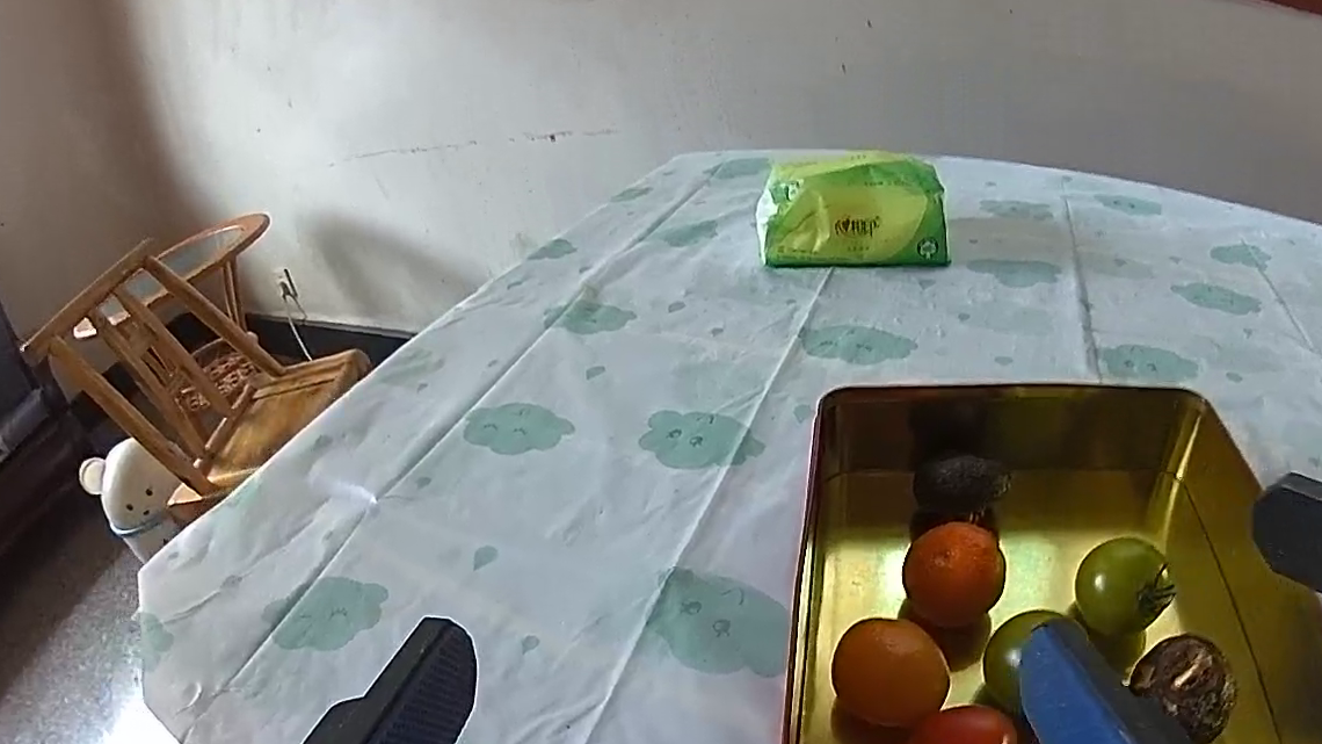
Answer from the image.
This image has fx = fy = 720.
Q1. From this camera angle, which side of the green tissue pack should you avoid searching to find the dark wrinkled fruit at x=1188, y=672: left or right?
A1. left

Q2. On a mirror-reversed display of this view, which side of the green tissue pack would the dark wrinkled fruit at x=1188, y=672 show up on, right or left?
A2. left

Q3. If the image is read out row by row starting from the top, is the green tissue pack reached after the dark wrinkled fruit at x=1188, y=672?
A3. no

